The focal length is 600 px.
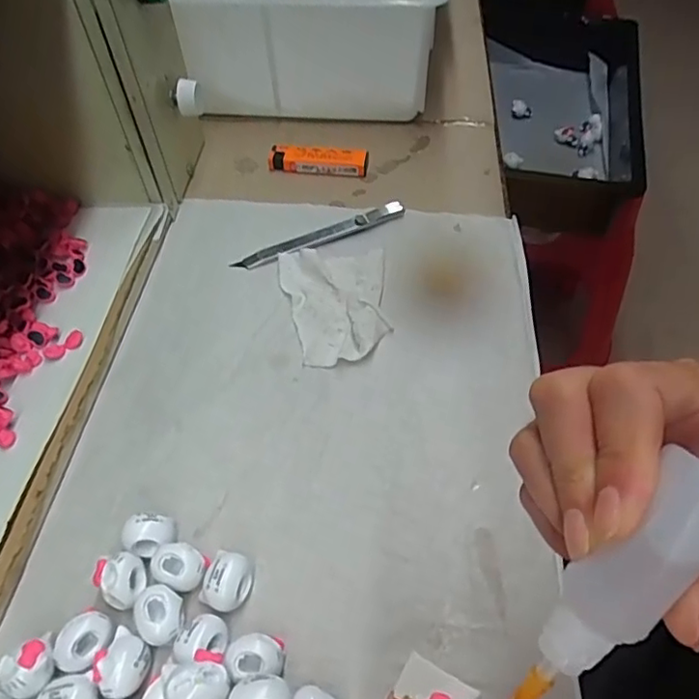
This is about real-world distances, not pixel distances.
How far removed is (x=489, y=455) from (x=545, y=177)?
1.627ft

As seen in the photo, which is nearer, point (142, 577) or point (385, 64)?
point (142, 577)

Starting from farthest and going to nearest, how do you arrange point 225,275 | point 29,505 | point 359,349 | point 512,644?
1. point 225,275
2. point 359,349
3. point 29,505
4. point 512,644

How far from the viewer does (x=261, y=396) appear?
0.36 meters

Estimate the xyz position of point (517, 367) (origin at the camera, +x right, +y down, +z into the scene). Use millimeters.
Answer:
(99, 11, 350)

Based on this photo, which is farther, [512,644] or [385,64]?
[385,64]

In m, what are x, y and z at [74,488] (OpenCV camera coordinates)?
(-0.147, 0.074, 0.320)

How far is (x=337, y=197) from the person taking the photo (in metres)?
0.48

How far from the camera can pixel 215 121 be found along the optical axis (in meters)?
0.53

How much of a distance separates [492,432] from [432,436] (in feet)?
0.11

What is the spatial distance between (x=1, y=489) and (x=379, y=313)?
0.766ft

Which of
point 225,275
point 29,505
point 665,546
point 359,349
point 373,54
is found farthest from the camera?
point 373,54

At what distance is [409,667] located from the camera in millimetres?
265

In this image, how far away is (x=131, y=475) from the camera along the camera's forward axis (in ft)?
1.08

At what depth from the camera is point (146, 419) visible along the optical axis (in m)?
0.35

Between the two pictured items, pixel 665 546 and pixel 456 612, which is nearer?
pixel 665 546

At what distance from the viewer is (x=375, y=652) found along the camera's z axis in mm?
273

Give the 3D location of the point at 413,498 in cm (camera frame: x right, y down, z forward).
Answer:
(3.4, 7.8, 31.2)

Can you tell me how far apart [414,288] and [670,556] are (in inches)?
10.83

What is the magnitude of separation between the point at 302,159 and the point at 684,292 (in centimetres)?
106.6

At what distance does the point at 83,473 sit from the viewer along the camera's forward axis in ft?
1.07

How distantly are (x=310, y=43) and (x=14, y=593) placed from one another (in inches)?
16.66

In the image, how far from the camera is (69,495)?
1.044 feet
